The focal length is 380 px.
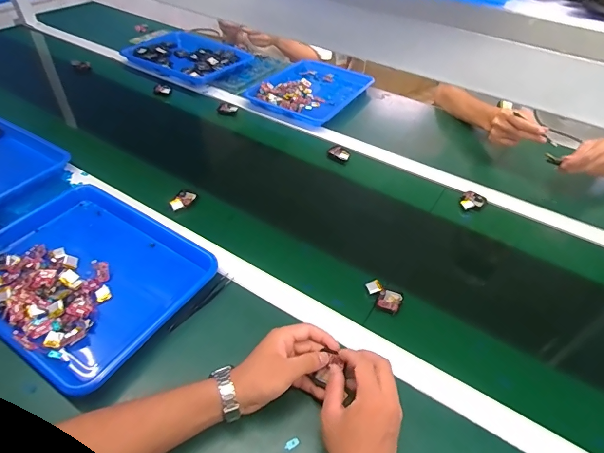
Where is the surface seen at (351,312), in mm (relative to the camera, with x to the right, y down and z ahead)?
(74, 127, 561)

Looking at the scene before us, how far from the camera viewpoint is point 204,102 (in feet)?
3.25

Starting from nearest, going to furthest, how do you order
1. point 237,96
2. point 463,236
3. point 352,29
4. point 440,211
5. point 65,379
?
point 352,29
point 65,379
point 440,211
point 237,96
point 463,236

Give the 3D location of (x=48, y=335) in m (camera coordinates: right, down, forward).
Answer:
(-0.324, 0.140, 0.492)

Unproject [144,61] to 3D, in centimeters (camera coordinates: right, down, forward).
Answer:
(-42.8, -45.0, 104.6)

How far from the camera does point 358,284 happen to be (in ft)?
1.93

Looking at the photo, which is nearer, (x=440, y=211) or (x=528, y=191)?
(x=440, y=211)

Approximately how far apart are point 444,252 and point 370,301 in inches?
24.85

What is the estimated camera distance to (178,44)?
1.16 m

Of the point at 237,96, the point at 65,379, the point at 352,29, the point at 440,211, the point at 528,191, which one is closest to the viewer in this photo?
the point at 352,29

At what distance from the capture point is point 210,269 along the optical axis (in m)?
0.56

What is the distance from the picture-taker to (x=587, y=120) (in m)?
0.25

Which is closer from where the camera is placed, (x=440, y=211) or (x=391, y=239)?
(x=440, y=211)

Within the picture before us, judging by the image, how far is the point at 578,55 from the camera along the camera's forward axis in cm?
23.6

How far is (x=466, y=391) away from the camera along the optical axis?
1.675ft

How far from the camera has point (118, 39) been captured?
5.034 feet

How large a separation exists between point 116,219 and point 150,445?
39.7 centimetres

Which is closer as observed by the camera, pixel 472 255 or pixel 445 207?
pixel 445 207

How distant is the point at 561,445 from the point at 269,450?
35.3 cm

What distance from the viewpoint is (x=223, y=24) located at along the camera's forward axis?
3.758ft

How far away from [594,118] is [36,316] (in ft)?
2.11

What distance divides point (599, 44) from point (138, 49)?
3.718 feet

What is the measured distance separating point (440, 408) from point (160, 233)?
484 mm
